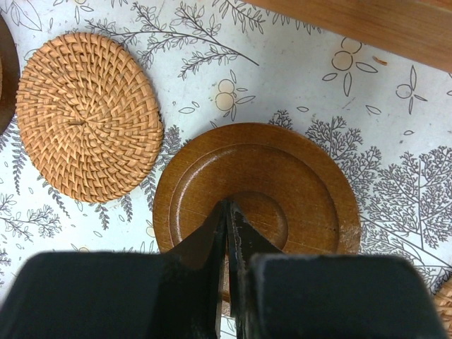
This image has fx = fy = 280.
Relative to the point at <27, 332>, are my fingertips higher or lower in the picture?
higher

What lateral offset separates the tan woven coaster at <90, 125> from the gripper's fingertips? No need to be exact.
left by 0.08 m

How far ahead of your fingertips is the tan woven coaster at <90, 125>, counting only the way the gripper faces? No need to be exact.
0.04 m

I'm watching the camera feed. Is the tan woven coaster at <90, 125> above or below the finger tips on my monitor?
above

